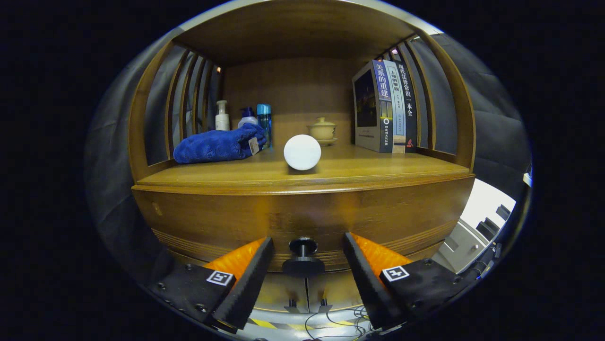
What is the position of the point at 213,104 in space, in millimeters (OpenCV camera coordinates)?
(-365, -326, 466)

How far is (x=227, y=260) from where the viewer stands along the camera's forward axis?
9.0 cm

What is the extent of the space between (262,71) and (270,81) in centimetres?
7.3

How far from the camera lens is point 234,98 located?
508mm

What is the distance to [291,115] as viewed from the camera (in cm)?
55.6

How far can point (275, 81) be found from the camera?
501mm

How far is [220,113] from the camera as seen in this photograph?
466 mm

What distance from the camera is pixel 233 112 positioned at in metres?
0.532

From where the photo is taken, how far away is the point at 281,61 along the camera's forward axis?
456mm

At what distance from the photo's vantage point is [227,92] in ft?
1.623

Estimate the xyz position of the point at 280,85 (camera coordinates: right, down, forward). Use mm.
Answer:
(-101, -416, 508)

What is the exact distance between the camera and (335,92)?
527 mm

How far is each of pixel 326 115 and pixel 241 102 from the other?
0.350 meters

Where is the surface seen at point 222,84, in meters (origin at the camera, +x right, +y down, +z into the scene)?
(-0.358, -0.452, 0.476)
